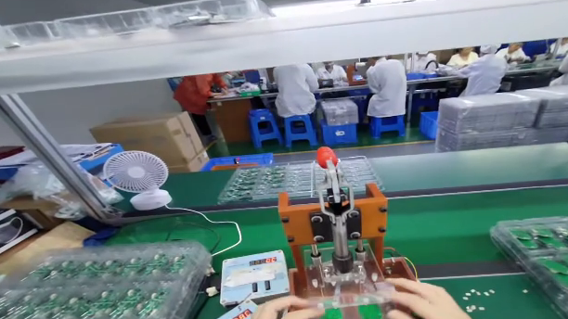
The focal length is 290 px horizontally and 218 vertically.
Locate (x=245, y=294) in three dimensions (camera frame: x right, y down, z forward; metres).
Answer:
(-0.065, 0.301, 0.451)

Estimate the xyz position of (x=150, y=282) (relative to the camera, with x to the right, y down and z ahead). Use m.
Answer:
(-0.231, 0.283, 0.488)

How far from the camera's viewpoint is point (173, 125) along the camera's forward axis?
87.47 inches

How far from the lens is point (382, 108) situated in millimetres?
3535

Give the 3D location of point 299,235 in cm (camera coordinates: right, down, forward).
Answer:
(1.9, 12.0, 33.1)

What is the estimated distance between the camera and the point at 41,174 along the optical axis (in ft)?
2.96

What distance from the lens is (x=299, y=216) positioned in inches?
12.61

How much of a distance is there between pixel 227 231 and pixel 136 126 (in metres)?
1.75

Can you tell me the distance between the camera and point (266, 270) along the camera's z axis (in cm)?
49.7

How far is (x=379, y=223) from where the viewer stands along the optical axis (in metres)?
0.32

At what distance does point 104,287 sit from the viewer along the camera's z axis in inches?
19.48

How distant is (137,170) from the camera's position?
880mm

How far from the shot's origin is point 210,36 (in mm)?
335
